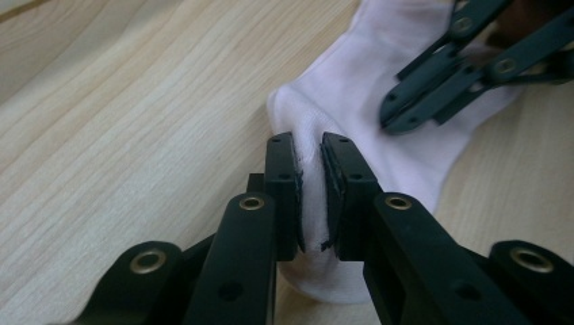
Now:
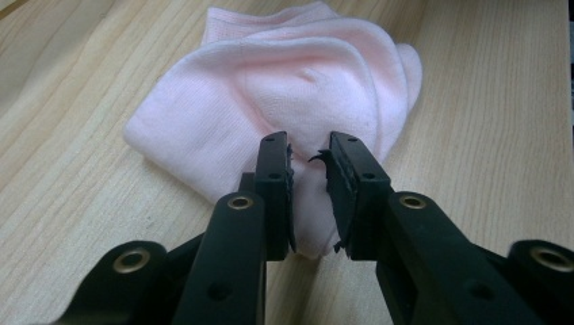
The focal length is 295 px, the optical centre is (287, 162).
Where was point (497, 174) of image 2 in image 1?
[515, 183]
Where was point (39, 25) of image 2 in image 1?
out of view
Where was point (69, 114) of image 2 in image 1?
[158, 62]
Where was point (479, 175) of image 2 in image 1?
[500, 181]
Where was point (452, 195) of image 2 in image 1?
[475, 193]
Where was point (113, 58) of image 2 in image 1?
[199, 24]
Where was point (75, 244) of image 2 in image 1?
[154, 167]
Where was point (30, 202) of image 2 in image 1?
[120, 126]
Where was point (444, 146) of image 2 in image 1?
[473, 152]
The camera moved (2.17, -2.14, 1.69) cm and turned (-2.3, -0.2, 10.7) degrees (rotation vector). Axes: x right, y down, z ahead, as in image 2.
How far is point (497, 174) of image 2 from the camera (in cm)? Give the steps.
In image 1: (515, 183)
Lens distortion: small
With the camera's turn undone = (515, 183) rotated by (2.3, 0.2, -10.7) degrees = (516, 128)
Shift in y = 128 − 174 = -46 px
Pixels from centre = 128 − 162 = -34 px
Depth = (focal length × move down − pixels from centre × move ahead) ÷ shift = (295 × (-2.14) − (-34) × 1.69) ÷ (-46) = (-631.3 − (-57.46)) ÷ (-46) = -573.84 ÷ (-46) = 12.5 cm
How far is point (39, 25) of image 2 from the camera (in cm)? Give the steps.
In image 1: out of view, so can't triangulate
Depth by eye ≈ 14.2 cm
